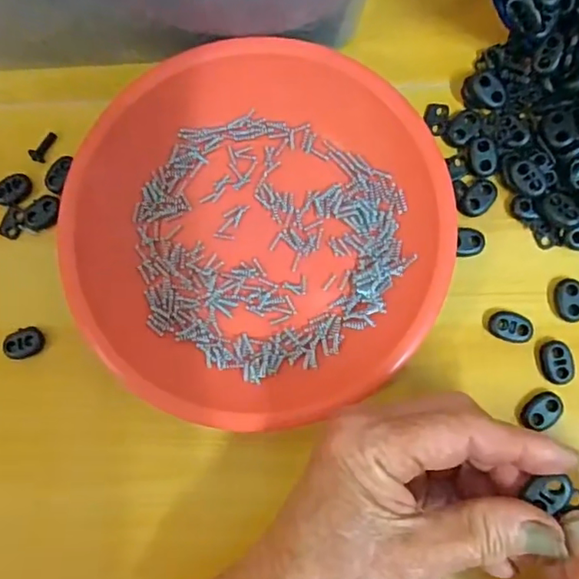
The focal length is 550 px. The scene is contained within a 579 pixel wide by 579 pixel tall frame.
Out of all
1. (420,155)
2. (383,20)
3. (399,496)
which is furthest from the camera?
(383,20)

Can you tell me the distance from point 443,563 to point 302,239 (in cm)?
16.6

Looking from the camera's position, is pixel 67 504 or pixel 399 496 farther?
pixel 67 504

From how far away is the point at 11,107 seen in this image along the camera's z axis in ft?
1.07

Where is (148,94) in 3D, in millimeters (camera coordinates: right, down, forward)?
(-76, -105, 298)

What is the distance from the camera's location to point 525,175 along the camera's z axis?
0.931 ft

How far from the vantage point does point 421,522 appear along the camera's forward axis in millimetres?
209

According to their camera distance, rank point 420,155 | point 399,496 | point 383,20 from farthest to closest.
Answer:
point 383,20 > point 420,155 > point 399,496

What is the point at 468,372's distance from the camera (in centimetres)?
28.9

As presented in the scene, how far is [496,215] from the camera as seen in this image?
297mm

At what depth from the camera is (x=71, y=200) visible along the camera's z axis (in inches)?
11.16

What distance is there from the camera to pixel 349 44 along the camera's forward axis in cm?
31.1

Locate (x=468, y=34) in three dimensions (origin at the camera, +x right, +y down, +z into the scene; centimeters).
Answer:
(9.9, -14.2, 30.9)

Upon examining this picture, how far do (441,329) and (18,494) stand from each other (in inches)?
9.56

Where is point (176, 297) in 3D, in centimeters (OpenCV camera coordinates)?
(-6.1, 0.4, 29.8)

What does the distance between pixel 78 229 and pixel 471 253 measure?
0.21 meters

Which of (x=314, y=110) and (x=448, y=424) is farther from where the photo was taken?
(x=314, y=110)

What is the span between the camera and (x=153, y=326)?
0.29m

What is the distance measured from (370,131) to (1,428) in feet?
0.83

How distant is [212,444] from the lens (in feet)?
0.94

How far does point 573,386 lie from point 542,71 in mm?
163

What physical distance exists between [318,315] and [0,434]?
0.18m

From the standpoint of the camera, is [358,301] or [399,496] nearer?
[399,496]
